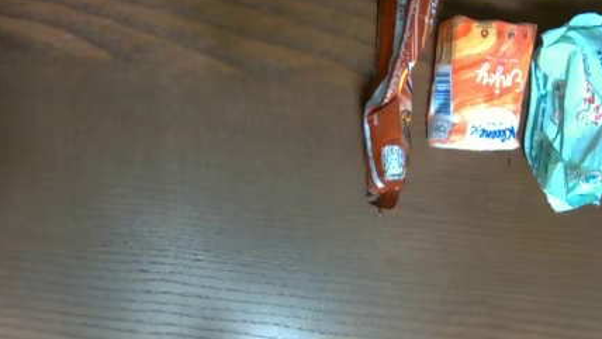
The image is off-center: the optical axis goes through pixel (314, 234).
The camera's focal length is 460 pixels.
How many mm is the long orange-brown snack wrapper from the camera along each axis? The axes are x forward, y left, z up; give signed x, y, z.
(254, -40, 41)
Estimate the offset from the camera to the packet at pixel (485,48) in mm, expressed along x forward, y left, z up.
(257, -96, 105)
